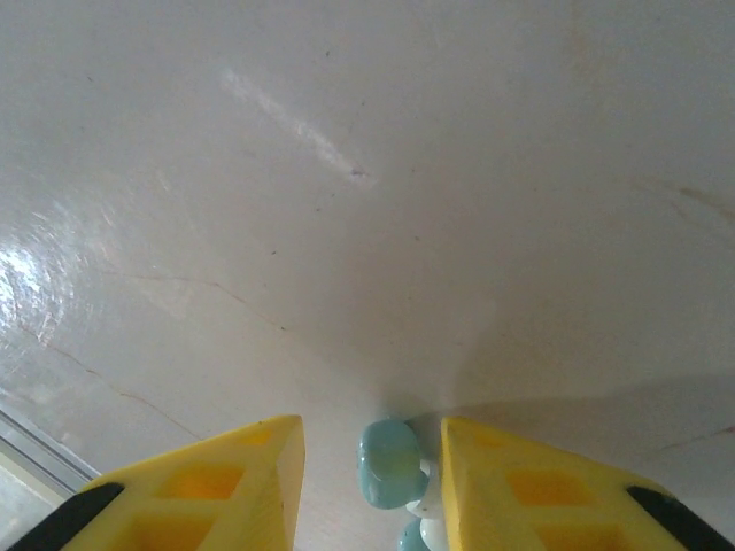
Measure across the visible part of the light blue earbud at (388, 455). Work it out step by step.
True size: about 1.8 cm
Opposite edges: (381, 420), (399, 508)
Size in the image = sqrt((399 - 381)^2 + (508 - 420)^2) = 90 px
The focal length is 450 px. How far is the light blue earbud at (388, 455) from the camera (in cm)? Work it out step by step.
Distance from the camera = focal length * true size / size in the image = 450 * 1.8 / 90 = 9.0 cm
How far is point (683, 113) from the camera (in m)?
0.06
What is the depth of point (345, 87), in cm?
6.9
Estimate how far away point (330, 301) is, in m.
0.09
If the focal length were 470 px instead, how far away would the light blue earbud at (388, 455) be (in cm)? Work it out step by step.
Distance from the camera = focal length * true size / size in the image = 470 * 1.8 / 90 = 9.4 cm
